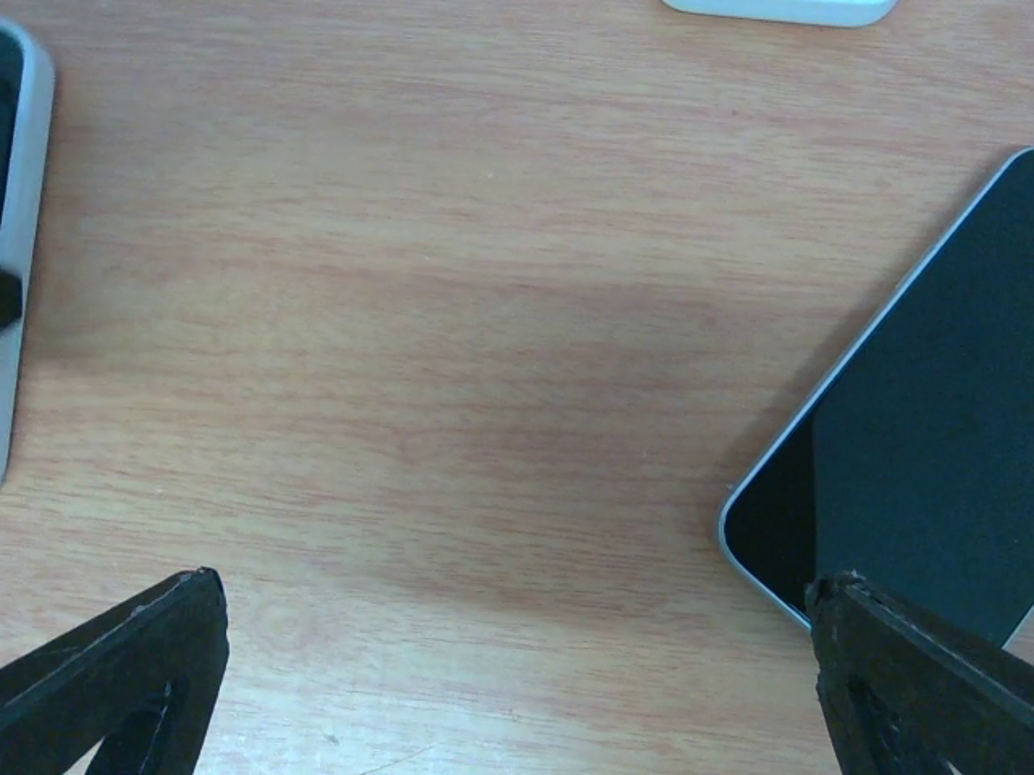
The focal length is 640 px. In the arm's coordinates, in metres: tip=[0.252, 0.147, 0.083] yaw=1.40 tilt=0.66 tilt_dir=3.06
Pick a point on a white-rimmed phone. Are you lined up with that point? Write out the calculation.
White-rimmed phone: at (26, 71)
Going straight down, the gripper lands at: (536, 569)
Error right in the image ≈ -0.157 m
Error up in the image ≈ 0.147 m
Image right, in the arm's axes = (cos(yaw), sin(yaw)) = (cos(1.40), sin(1.40)) = (0.170, 0.985)
Image up, in the arm's axes = (-sin(yaw), cos(yaw)) = (-0.985, 0.170)
Move = error right × image right + error up × image up = -0.157 × (0.170, 0.985) + 0.147 × (-0.985, 0.170) = (-0.171, -0.130) m
Goal = tip + move = (0.252, 0.147) + (-0.171, -0.130) = (0.081, 0.017) m
Length of the move = √((-0.171)² + (-0.130)²) = 0.215 m
Lined up (within 0.02 m)? 0.215 ≥ 0.02, so no
